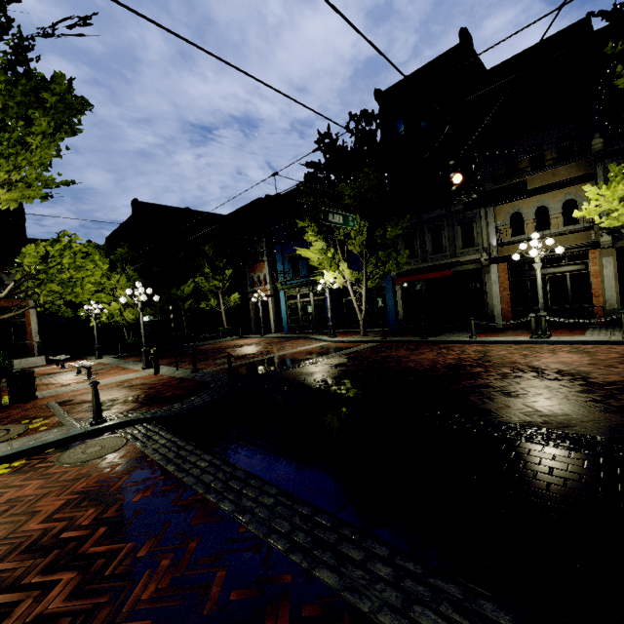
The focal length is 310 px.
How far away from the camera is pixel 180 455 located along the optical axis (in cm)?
470

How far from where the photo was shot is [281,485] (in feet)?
11.9

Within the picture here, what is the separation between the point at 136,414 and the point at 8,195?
16.2ft

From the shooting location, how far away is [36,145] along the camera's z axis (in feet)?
18.7

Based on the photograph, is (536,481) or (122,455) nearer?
(536,481)

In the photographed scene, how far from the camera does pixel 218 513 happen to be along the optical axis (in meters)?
3.25

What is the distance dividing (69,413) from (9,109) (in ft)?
20.5

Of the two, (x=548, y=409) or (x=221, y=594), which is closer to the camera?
(x=221, y=594)

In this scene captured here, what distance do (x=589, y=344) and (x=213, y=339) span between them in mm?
24081

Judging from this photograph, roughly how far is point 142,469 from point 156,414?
93.6 inches

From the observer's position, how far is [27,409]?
818 centimetres

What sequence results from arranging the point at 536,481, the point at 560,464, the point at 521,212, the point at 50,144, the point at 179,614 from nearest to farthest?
the point at 179,614
the point at 536,481
the point at 560,464
the point at 50,144
the point at 521,212

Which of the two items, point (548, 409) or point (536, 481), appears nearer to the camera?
point (536, 481)

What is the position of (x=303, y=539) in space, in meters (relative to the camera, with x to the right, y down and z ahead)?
(-0.07, 2.00, 2.74)

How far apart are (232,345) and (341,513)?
18829 mm

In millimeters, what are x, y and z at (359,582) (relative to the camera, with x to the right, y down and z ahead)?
(344, 1966, 2268)

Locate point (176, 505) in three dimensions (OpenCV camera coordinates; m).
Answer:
(-1.50, 2.15, 3.46)

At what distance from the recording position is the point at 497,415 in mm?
5004

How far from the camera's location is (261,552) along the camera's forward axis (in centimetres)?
266

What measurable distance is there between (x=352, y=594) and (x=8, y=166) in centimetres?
801

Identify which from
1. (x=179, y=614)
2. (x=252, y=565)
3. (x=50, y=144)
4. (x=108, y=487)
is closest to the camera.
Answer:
(x=179, y=614)

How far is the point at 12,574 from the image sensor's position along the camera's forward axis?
8.84 feet

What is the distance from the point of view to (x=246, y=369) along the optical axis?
37.8 ft
